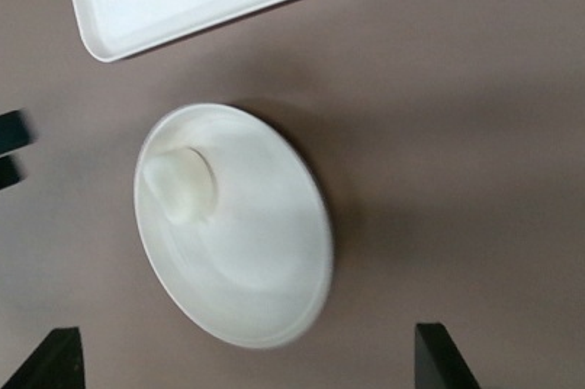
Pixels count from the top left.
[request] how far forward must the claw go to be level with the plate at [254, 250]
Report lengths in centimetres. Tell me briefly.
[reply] Looking down the gripper's axis, the fingertips are behind the plate at [254, 250] by 26.3 cm.
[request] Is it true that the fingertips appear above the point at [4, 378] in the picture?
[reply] Yes.
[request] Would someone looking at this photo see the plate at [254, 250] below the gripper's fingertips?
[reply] No.
